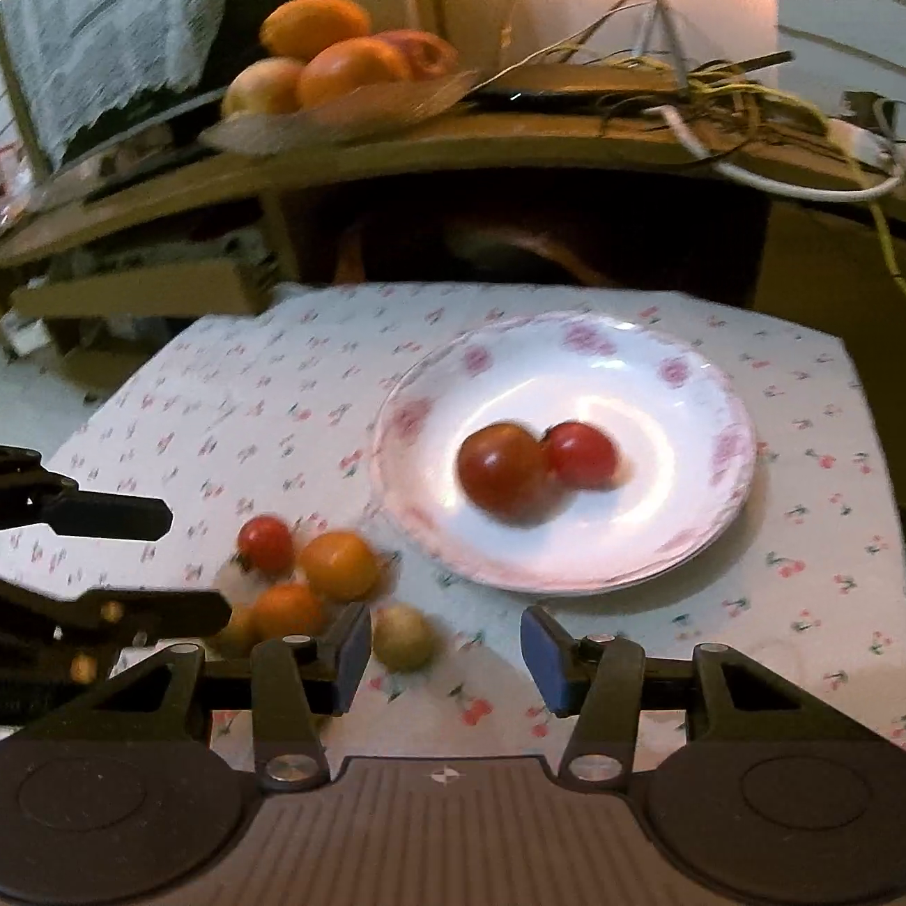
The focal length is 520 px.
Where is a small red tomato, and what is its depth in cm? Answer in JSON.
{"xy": [581, 454], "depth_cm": 22.4}
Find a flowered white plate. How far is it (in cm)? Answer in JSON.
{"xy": [674, 417], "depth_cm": 25.0}
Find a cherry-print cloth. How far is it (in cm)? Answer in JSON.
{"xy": [248, 417], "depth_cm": 33.1}
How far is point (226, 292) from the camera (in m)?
0.417
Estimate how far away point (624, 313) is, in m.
0.324
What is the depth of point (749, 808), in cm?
4.3
